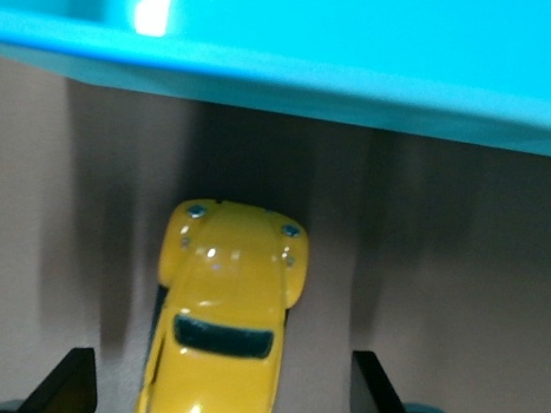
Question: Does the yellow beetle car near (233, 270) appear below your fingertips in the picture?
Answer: No.

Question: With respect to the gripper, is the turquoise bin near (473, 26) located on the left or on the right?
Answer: right

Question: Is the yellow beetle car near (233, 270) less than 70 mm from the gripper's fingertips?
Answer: Yes.

